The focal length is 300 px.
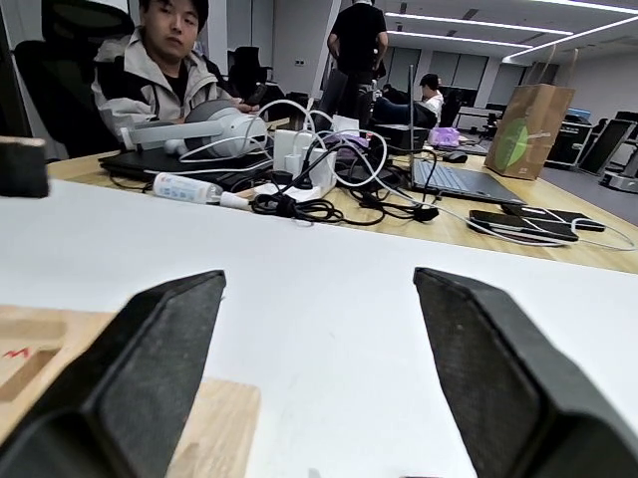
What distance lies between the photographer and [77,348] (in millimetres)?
173

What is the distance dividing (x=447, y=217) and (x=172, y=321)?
1.845 feet

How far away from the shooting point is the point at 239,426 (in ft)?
0.489

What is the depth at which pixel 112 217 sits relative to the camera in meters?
0.386

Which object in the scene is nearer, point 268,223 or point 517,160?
point 268,223

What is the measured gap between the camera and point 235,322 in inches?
9.38

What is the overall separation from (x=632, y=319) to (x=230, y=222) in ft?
1.528

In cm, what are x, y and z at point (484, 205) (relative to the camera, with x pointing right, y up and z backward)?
(35.5, 11.0, -64.4)

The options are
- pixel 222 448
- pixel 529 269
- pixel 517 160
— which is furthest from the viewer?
pixel 517 160

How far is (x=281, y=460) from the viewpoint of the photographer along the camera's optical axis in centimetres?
15.6

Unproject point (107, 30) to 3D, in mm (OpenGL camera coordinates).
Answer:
(-761, 820, -1079)

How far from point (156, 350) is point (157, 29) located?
3.916 ft

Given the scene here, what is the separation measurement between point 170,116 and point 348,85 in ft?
1.949

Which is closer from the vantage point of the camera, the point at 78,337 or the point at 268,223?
the point at 78,337

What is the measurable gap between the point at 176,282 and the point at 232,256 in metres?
0.259

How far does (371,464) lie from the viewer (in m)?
0.159

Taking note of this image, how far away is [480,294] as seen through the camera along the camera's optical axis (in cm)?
7.0

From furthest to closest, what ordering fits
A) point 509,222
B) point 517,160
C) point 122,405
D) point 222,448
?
point 517,160
point 509,222
point 222,448
point 122,405

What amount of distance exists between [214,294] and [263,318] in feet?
0.524

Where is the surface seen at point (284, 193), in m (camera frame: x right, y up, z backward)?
(-0.055, 0.104, -0.491)

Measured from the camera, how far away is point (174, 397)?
0.228 feet

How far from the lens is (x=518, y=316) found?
0.209 feet

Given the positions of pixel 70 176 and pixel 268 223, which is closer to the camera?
pixel 268 223
